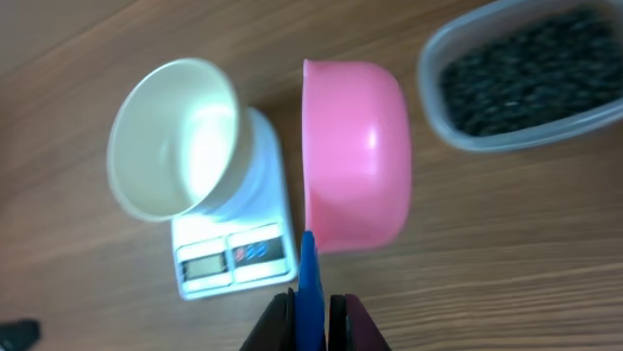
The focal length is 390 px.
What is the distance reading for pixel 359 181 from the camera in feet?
0.381

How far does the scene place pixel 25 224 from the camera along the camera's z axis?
632mm

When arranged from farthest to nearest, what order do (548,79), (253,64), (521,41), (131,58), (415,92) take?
(131,58), (253,64), (415,92), (521,41), (548,79)

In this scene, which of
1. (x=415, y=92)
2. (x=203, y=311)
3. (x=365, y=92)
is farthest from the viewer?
(x=203, y=311)

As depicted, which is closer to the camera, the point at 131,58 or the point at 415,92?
the point at 415,92

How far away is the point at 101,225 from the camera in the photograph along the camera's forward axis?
55.5cm

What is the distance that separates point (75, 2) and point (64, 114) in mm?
179

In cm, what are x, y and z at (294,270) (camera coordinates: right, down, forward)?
(-1.7, 9.8, 40.0)

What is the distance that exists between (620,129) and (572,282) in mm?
136

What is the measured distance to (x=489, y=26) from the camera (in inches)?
12.68

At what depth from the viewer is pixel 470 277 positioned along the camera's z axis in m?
0.345

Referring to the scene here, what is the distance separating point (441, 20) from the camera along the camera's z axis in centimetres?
40.2

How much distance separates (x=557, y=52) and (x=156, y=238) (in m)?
0.485

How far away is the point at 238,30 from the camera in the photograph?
1.700 feet

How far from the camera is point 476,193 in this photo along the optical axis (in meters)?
0.357

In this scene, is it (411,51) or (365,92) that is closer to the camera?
(365,92)

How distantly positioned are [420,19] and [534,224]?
0.239 metres

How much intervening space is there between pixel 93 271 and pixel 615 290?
1.978ft

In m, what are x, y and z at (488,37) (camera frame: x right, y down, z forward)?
(0.155, -0.121, 0.331)

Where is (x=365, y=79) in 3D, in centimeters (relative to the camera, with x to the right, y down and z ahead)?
(1.7, -3.0, 11.8)

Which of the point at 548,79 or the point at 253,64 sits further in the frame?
the point at 253,64

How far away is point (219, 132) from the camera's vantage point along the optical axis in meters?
0.444

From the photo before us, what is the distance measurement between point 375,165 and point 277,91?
375 mm
